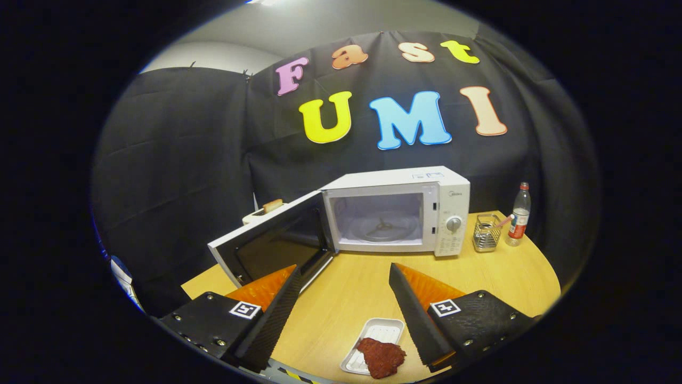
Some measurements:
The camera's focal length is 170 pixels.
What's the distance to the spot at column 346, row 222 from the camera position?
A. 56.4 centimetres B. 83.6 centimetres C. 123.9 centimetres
A. 56.4 centimetres
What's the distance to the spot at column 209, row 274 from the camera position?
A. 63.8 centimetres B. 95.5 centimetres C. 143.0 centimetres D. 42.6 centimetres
D. 42.6 centimetres
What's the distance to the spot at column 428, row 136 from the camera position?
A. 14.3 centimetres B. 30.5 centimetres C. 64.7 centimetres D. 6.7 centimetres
C. 64.7 centimetres
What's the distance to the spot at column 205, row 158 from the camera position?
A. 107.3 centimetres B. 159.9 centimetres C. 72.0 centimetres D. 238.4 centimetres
C. 72.0 centimetres
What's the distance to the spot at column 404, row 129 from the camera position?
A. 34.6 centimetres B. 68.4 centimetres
B. 68.4 centimetres
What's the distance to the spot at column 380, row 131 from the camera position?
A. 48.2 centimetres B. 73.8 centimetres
B. 73.8 centimetres
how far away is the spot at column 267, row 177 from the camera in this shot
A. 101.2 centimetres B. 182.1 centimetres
A. 101.2 centimetres
